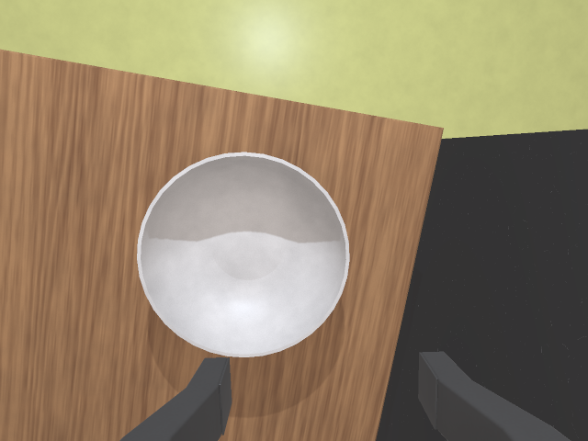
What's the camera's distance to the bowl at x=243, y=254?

It's about 40 cm away.

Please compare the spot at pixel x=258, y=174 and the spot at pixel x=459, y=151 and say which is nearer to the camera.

Looks like the spot at pixel x=258, y=174.

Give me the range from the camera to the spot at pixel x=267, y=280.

That's 40 cm.

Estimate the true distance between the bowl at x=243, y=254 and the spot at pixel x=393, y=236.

15 cm

